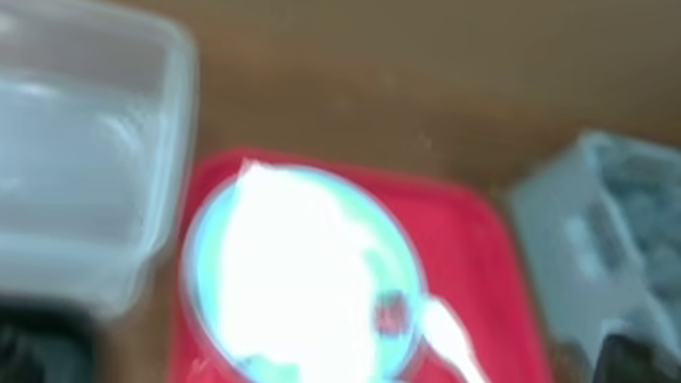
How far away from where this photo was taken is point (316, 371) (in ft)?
1.345

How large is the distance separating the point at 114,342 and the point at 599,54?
57.1cm

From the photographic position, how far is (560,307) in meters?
0.529

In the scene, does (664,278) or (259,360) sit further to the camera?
(664,278)

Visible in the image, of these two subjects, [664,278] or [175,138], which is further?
[664,278]

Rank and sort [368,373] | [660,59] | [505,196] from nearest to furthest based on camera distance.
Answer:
[368,373] → [505,196] → [660,59]

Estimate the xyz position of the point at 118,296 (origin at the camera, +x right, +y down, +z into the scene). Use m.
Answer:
(-0.143, 0.067, 0.371)

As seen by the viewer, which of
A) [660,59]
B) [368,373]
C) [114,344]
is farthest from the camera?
[660,59]

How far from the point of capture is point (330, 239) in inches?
18.84

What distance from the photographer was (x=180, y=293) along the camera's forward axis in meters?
0.406

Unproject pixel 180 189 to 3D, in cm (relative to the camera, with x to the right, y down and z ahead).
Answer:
(-12.5, -0.2, 44.9)

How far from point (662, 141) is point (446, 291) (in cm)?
48.3

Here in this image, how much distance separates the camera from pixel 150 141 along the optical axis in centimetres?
45.8

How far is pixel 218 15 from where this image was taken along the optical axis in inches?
21.29

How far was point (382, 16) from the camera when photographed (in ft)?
1.857

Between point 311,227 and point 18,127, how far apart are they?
0.769 ft

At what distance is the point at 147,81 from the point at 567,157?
1.249 ft

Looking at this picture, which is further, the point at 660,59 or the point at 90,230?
the point at 660,59

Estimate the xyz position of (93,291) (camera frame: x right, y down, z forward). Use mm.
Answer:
(-153, 62, 356)

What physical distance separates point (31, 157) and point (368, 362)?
28.5cm

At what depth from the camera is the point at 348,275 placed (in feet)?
1.531

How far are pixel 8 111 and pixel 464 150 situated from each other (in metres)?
0.429

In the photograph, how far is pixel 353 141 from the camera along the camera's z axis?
1.827 ft
